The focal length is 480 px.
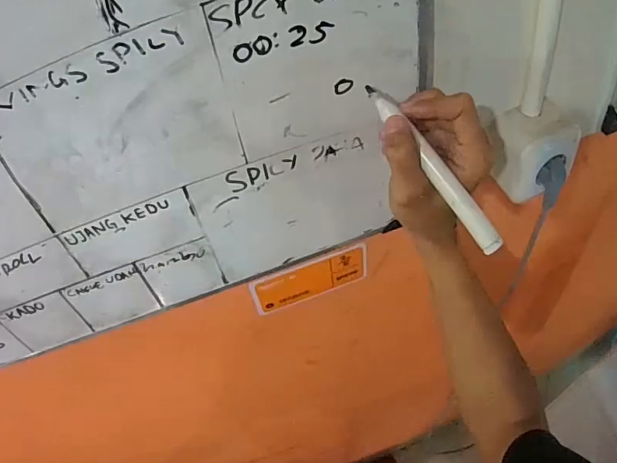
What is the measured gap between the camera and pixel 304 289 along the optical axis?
0.504 m

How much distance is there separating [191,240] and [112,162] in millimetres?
101

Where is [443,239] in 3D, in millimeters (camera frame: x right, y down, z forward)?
(102, 5, 351)

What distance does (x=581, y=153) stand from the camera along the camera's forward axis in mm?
527

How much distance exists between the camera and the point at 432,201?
32.0 centimetres

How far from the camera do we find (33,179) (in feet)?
0.909

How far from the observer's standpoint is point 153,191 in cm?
32.6

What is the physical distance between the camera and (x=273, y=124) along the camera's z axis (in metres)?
0.324

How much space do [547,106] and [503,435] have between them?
1.028 ft

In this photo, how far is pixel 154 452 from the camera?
721mm

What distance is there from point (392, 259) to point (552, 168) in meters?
0.201

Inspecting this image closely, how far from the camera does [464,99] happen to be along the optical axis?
293 millimetres

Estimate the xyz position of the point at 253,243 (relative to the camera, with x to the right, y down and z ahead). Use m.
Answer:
(-0.047, 0.011, 0.405)

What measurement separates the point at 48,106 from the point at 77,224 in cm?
10.1

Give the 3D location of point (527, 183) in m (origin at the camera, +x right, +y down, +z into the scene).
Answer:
(0.206, -0.045, 0.415)

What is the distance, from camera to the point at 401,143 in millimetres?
295
